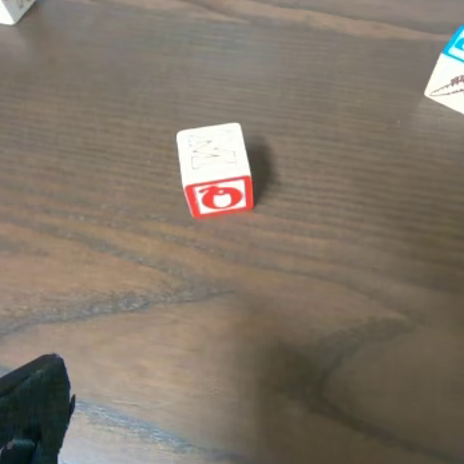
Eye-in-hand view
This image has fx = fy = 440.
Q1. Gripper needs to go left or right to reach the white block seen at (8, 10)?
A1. Left

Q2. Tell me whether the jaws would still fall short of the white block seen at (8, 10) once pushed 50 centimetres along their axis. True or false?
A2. False

